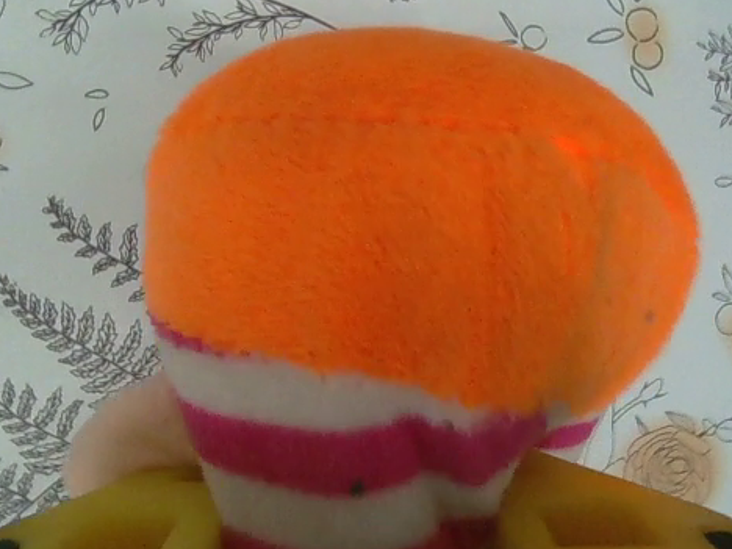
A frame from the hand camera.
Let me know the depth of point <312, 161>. 63 millimeters.
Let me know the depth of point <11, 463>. 133 millimeters.
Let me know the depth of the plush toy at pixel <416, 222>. 63 millimeters.
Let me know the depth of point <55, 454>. 134 millimeters.
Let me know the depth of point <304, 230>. 63 millimeters.
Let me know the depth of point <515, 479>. 80 millimeters.
